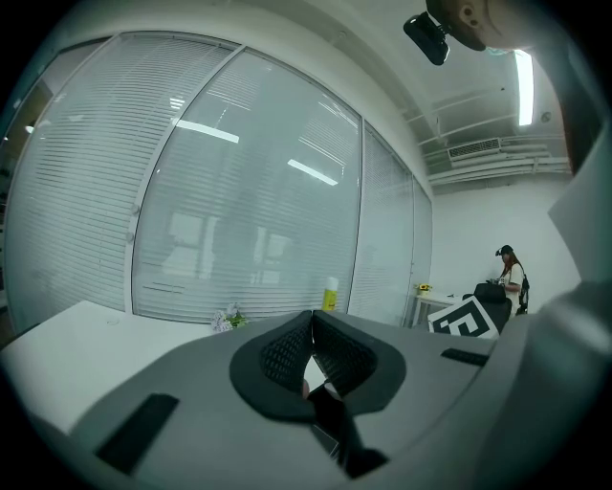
Find the depth of point <221, 144>.
A. 11 inches
B. 19 inches
B.
Which of point <328, 245> and point <244, 314> is at the greater distance from the camera?
A. point <328, 245>
B. point <244, 314>
A.
Range to point <250, 215>?
A. 35 inches
B. 22 inches
C. 55 inches
B.
What's the range from the camera to point <251, 315>?
A. 15 inches
B. 11 inches
C. 22 inches
C.
Could you check which is nearer to the camera, point <189, 300> or point <338, 159>?
A. point <338, 159>
B. point <189, 300>
B.
Give the 3D distance separating point <250, 215> and point <251, 315>.
A. 28 inches
B. 16 inches
B.
